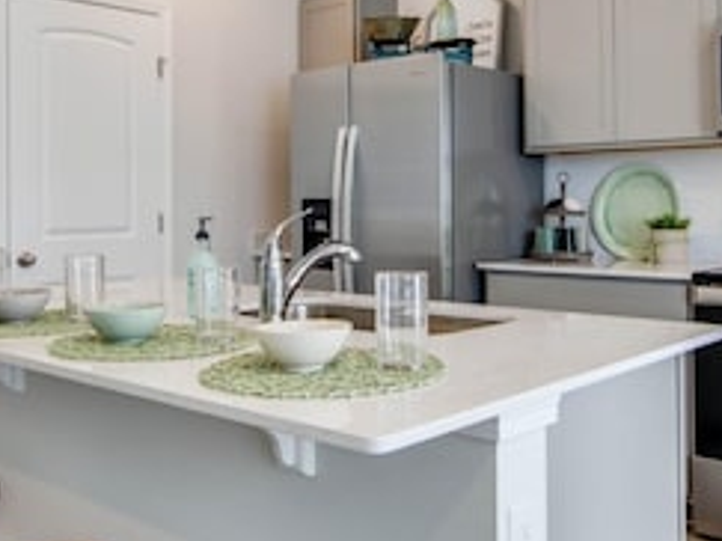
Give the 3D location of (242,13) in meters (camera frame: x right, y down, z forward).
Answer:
(-0.61, -1.34, 4.52)

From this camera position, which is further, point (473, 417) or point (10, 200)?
point (10, 200)

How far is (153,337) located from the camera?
5.84ft

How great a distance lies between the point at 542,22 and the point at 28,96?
2217 millimetres

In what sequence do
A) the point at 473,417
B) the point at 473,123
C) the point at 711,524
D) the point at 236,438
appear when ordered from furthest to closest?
the point at 473,123 → the point at 711,524 → the point at 236,438 → the point at 473,417

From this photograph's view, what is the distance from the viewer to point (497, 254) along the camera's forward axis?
3.83 m

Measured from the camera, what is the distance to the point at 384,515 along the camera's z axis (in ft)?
4.53

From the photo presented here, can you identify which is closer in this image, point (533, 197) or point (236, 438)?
point (236, 438)

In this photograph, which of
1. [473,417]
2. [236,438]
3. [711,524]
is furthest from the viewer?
[711,524]

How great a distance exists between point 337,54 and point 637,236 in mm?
1814

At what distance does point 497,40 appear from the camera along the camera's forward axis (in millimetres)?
4094

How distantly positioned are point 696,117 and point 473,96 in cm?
91

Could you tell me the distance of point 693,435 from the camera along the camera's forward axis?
10.1 ft

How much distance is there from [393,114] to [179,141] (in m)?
1.16

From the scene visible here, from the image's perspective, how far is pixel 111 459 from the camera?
191 centimetres

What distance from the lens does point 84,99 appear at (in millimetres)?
3927

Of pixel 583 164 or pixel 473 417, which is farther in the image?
pixel 583 164

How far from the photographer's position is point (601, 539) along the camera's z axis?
160 centimetres

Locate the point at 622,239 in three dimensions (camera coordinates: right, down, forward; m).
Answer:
(1.17, -0.15, 3.85)

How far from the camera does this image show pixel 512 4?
13.6ft

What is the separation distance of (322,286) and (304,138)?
28.5 inches

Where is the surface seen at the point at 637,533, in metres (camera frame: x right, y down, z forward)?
(0.54, 0.50, 1.71)

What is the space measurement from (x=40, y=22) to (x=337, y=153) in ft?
4.51
